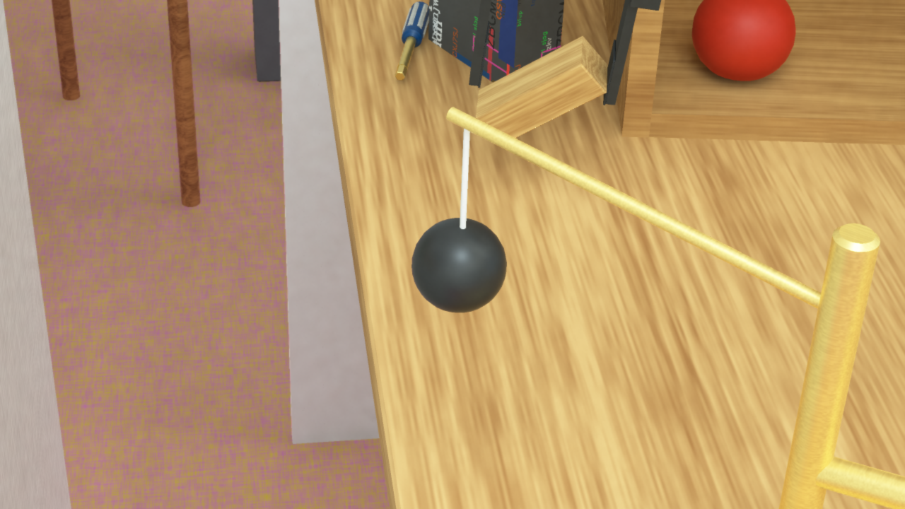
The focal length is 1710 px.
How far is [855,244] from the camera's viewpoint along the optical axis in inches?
23.29

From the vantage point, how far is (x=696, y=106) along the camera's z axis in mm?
1087

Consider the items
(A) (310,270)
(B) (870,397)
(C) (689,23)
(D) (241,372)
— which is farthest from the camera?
(D) (241,372)

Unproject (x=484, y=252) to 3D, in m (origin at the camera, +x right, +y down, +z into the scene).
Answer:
(0.013, -0.001, 0.697)

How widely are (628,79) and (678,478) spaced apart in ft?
1.046

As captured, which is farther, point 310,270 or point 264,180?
point 264,180

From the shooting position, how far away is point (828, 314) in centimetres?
61.0

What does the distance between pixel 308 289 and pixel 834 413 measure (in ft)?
4.559

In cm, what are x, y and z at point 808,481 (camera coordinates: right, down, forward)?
(13.6, 8.7, 65.4)

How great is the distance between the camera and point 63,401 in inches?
85.63

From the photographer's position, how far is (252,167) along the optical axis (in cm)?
263.8

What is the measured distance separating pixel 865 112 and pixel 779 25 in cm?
7.8

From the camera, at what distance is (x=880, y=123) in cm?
108.0

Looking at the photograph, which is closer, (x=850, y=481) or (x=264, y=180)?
(x=850, y=481)

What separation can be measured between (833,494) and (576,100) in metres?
0.267

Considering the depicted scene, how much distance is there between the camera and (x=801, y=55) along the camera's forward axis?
1.146m

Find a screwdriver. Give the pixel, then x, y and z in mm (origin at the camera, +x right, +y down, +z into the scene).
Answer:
[412, 34], at (-27, -150, 1163)

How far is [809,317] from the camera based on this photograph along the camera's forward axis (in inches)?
36.92
